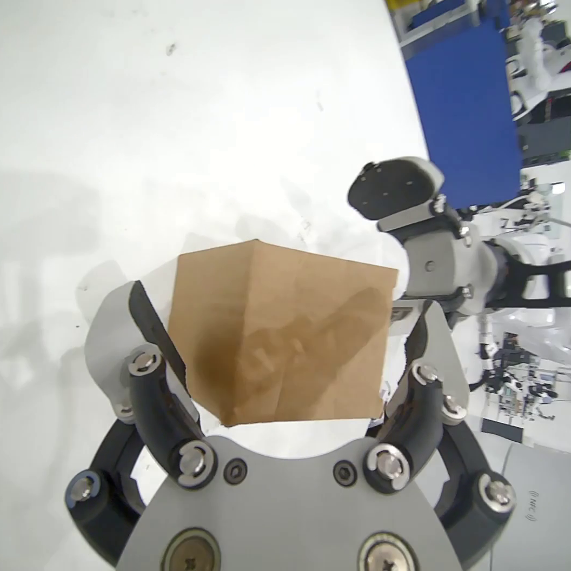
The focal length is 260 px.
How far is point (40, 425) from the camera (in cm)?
12.1
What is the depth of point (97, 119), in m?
0.134
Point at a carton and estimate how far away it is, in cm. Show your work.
Pixel: (280, 346)
Edge pixels: (268, 422), (287, 248)
Size in pixels = √((287 − 268)² + (422 − 248)²) = 175 px
Actual size ≈ 7.8 cm
Depth = focal length × actual size / size in pixels = 260 × 7.8 / 175 = 11.6 cm
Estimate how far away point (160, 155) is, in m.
0.159
